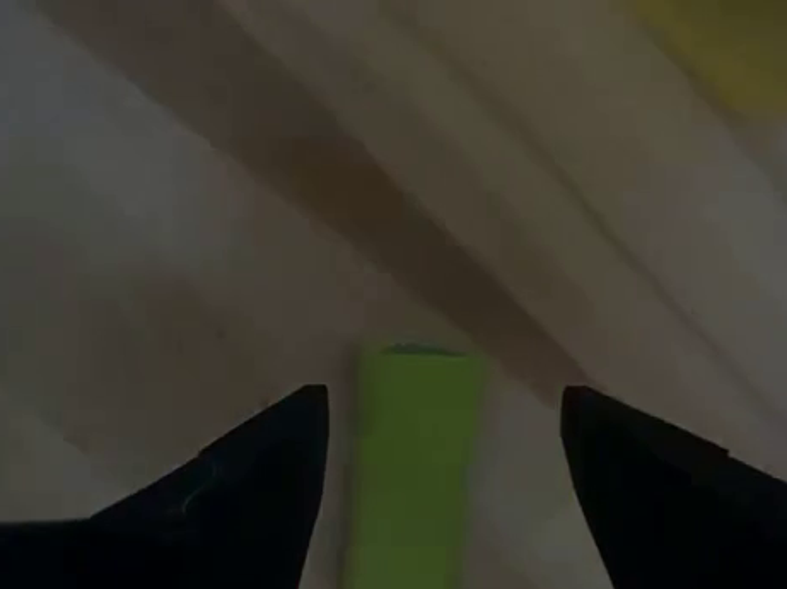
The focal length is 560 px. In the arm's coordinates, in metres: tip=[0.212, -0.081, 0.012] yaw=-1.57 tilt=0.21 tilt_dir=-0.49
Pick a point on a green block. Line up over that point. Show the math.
Green block: pixel (413, 461)
Going straight down, the gripper lands at: (432, 375)
Offset right in the image ≈ -0.004 m
Offset up in the image ≈ -0.021 m
Image right, in the arm's axes = (cos(yaw), sin(yaw)) = (cos(-1.57), sin(-1.57)) = (0.001, -1.000)
Image up, in the arm's axes = (-sin(yaw), cos(yaw)) = (1.000, 0.001)
Move = offset right * image right + offset up * image up = -0.004 * (0.001, -1.000) + (-0.021) * (1.000, 0.001) = (-0.021, 0.004) m
Target = tip + move = (0.212, -0.081) + (-0.021, 0.004) = (0.191, -0.077) m
Distance to move = sqrt((-0.021)^2 + 0.004^2) = 0.021 m
Lined up before the move (within 0.02 m)? 0.021 >= 0.02, so no
